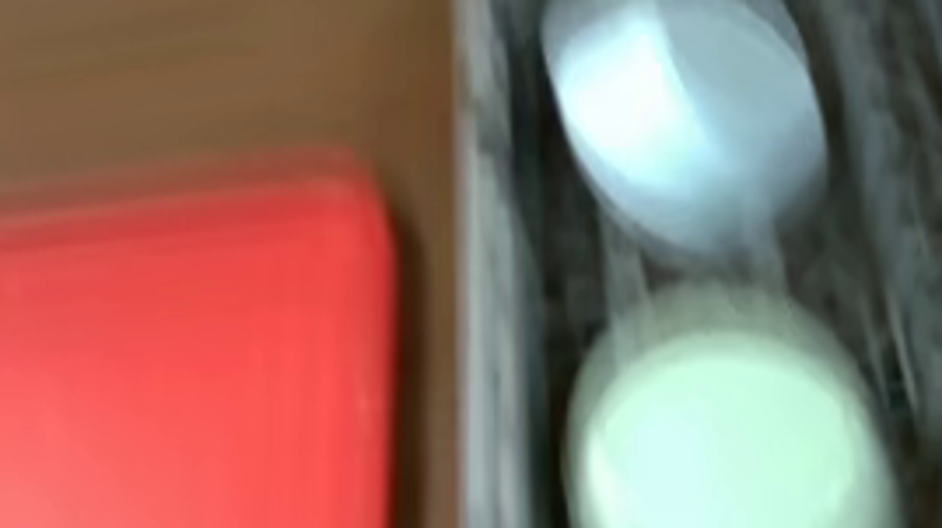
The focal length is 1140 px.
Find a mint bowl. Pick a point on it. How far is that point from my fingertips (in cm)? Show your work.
Where the fingertips would meet: at (452, 518), depth ≈ 9.5 cm
Mint bowl: at (737, 473), depth ≈ 37.3 cm
Ahead = object depth - fingertip depth = 37.3 - 9.5 = 27.8 cm
Right of the fingertips ≈ 9.3 cm
Down from the fingertips ≈ 8.8 cm
Distance = sqrt(ahead^2 + right^2 + down^2) = sqrt(27.8^2 + 9.3^2 + 8.8^2) = 30.6 cm
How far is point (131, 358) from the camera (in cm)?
56.3
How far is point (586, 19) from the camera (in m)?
0.495
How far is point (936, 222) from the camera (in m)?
0.482
